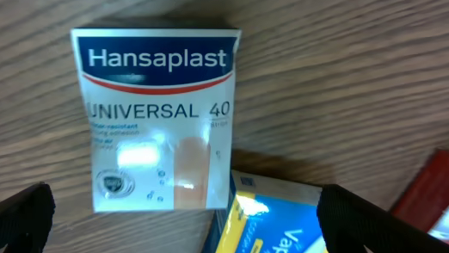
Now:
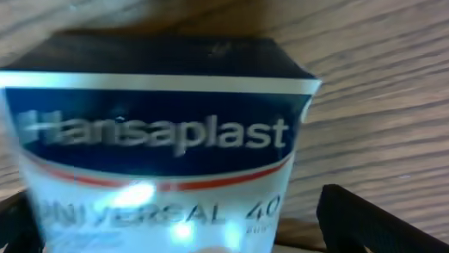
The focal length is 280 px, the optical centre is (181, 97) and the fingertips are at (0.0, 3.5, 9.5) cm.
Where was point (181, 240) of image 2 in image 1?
[173, 130]
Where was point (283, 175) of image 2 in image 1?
[228, 86]
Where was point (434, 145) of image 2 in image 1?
[344, 91]
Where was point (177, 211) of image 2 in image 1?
[169, 109]
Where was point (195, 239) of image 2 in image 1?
[181, 130]
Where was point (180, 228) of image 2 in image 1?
[171, 121]
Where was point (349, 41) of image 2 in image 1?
[274, 21]
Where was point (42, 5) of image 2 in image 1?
[88, 4]
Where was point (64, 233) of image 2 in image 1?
[104, 126]
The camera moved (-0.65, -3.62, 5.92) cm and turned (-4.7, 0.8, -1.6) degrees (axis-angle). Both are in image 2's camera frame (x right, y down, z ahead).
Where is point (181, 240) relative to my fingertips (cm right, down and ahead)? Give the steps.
Same point in image 1: (173, 130)
Lens distortion: small
Corrected for the turn = (173, 130) rotated by (4.7, -0.8, 1.6) degrees = (169, 107)
Disparity in y = 107 - 240 = -133 px
Pixels from centre = 107 - 97 = 10 px
Depth = (focal length * move down - pixels from centre * move ahead) / disparity = (280 * (-3.62) - 10 * 5.92) / (-133) = (-1013.6 - 59.2) / (-133) = -1072.8 / (-133) = 8.1 cm
Right of the camera = (x - centre x) * depth / focal length = (181 - 181) * 8.1 / 280 = 0.0 cm
Down from the camera = (y - centre y) * depth / focal length = (240 - 97) * 8.1 / 280 = 4.1 cm
From the fingertips = (right, down, depth) - fingertips = (0.0, 4.1, 8.1) - (0.0, 3.5, 9.5) = (0.0, 0.6, -1.4) cm
Between the fingers? yes
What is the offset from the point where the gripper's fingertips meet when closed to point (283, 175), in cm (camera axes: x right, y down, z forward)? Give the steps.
Same point in image 1: (228, 86)
Lens distortion: small
Corrected for the turn = (228, 86) rotated by (4.7, -0.8, 1.6) degrees = (225, 64)
Disparity in y = 64 - 175 = -111 px
Pixels from centre = 64 - 97 = -33 px
Depth = (focal length * move down - pixels from centre * move ahead) / disparity = (280 * (-3.62) - (-33) * 5.92) / (-111) = (-1013.6 - (-195.36)) / (-111) = -818.24 / (-111) = 7.4 cm
Right of the camera = (x - centre x) * depth / focal length = (283 - 181) * 7.4 / 280 = 2.7 cm
Down from the camera = (y - centre y) * depth / focal length = (175 - 97) * 7.4 / 280 = 2.1 cm
From the fingertips = (right, down, depth) - fingertips = (2.7, 2.1, 7.4) - (0.0, 3.5, 9.5) = (2.7, -1.4, -2.1) cm
Between the fingers? no
